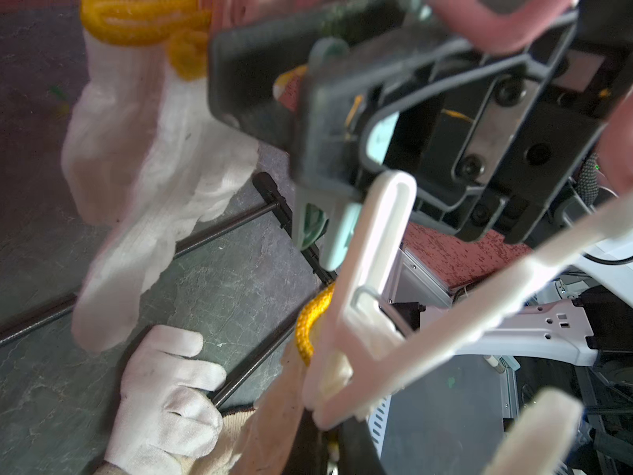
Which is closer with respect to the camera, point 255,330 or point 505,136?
point 505,136

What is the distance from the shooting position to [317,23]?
6.2cm

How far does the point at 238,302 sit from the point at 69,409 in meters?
0.20

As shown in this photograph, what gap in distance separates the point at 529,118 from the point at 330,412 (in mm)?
100

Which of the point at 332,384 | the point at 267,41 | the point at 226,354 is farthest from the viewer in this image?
the point at 226,354

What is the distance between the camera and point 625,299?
0.21m

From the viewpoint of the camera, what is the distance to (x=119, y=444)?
272 millimetres

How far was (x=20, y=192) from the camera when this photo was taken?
340 mm

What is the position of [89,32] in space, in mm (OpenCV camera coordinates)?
(-69, -59, 85)

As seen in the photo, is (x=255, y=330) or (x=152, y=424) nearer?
(x=152, y=424)

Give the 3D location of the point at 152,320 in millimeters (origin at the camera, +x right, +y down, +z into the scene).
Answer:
(-210, 100, 357)

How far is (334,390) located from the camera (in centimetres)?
7.9

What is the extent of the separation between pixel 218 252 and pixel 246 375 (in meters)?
0.18

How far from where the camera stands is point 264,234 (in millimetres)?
500

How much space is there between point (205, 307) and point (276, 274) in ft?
0.42

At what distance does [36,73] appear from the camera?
40.3 cm

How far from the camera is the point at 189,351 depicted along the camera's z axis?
1.162 feet
